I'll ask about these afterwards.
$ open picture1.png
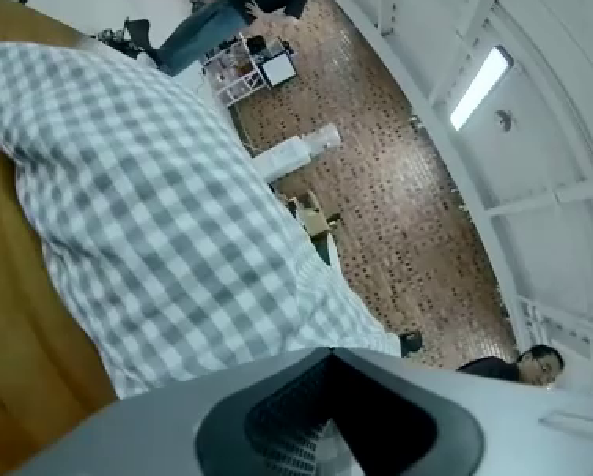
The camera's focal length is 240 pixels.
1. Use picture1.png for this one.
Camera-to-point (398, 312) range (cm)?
319cm
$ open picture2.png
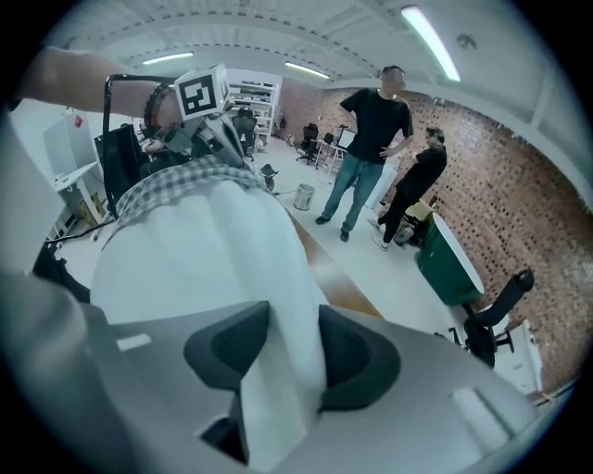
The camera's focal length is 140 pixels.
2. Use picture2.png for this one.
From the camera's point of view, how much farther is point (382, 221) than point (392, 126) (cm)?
111cm
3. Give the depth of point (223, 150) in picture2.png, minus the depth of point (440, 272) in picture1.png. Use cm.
-279cm
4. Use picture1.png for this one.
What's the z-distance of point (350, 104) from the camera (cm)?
325cm
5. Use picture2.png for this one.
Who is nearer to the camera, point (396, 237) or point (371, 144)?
Point (371, 144)
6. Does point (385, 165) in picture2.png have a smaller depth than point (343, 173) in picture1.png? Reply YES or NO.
YES
